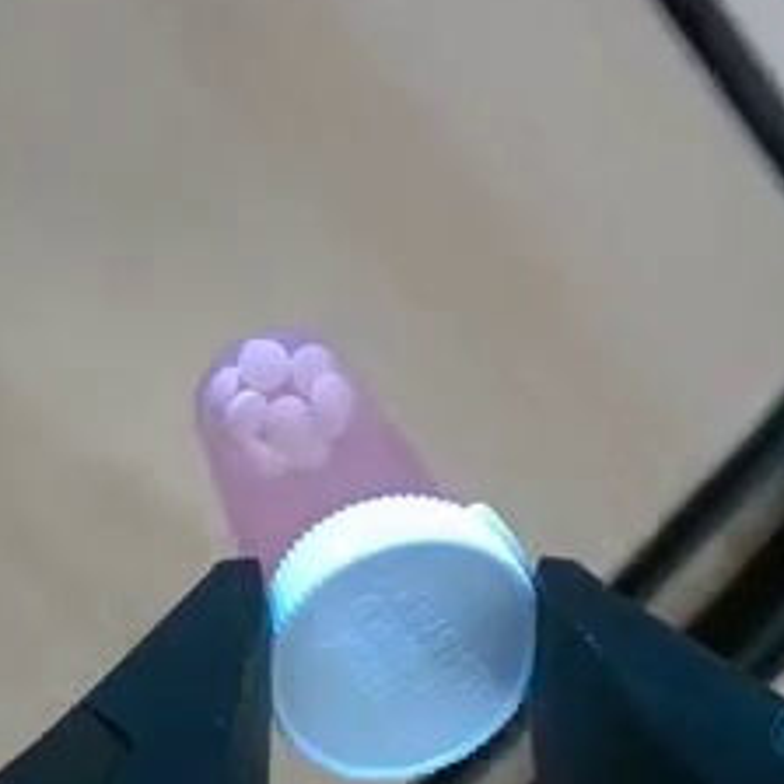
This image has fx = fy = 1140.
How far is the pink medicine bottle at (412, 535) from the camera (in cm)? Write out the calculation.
Real size ≈ 2.0 cm
Edges: (270, 574), (493, 513)
Size in the image = √((493 − 270)² + (574 − 513)²) = 231 px
Depth = focal length × real size ÷ size in the image = 1140 × 2.0 ÷ 231 = 9.9 cm
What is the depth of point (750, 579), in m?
0.302
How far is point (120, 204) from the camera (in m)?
0.189
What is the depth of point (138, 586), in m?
0.213
